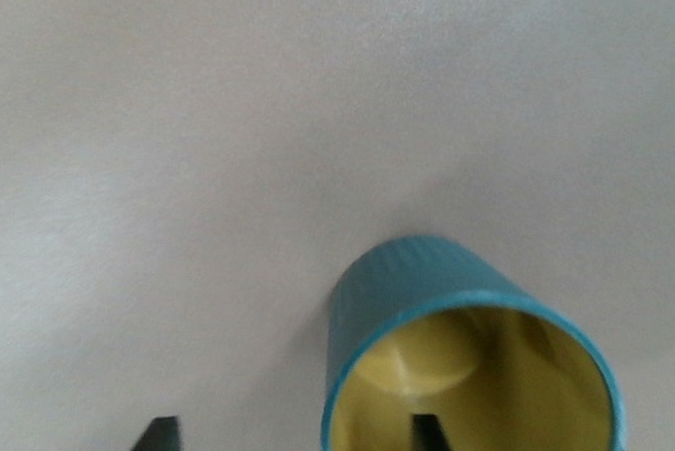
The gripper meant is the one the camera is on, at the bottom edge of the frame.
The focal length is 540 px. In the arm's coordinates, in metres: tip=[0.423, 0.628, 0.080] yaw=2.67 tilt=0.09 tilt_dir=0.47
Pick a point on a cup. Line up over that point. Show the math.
Cup: pixel (435, 335)
Where the gripper would land: (313, 341)
Offset right in the image ~ 0.054 m
Offset up in the image ~ 0.004 m
Image right, in the arm's axes = (cos(yaw), sin(yaw)) = (cos(2.67), sin(2.67)) = (-0.891, 0.454)
Image up, in the arm's axes = (-sin(yaw), cos(yaw)) = (-0.454, -0.891)
Move = offset right * image right + offset up * image up = 0.054 * (-0.891, 0.454) + 0.004 * (-0.454, -0.891) = (-0.050, 0.021) m
New position = tip + move = (0.423, 0.628) + (-0.050, 0.021) = (0.373, 0.649) m
Distance to move = sqrt((-0.050)**2 + 0.021**2) = 0.054 m
Already lined up (within 0.02 m)? 0.054 >= 0.02, so no
